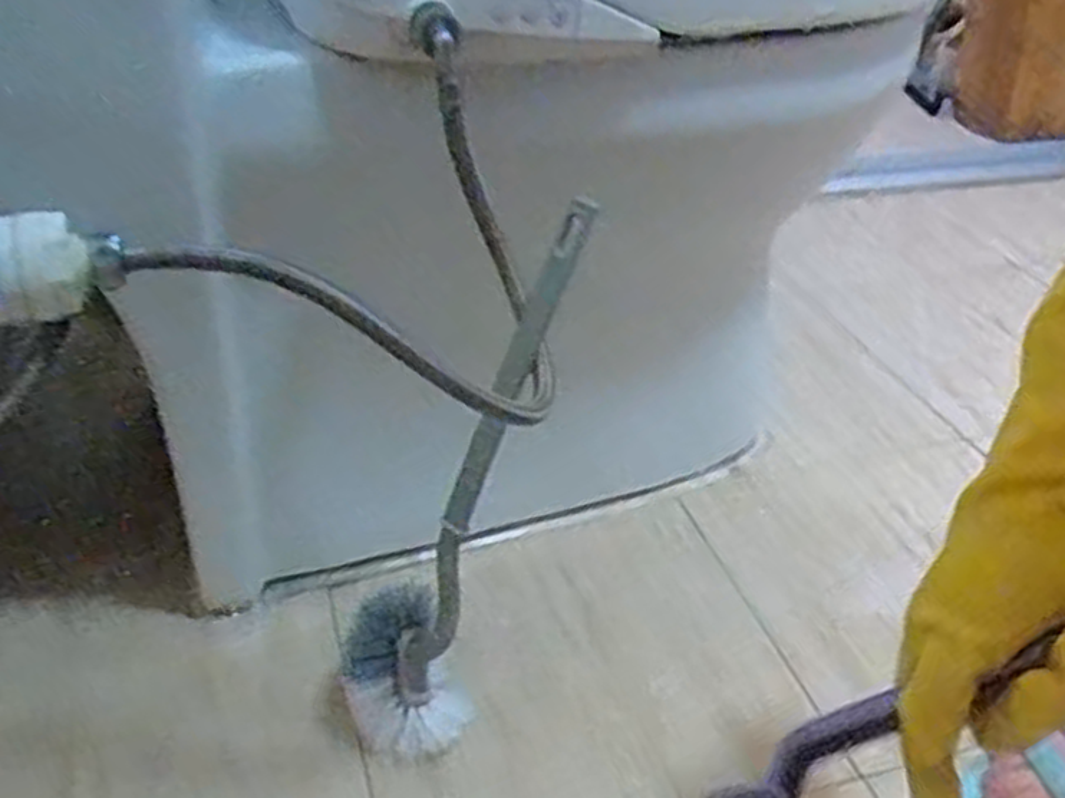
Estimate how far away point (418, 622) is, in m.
0.574
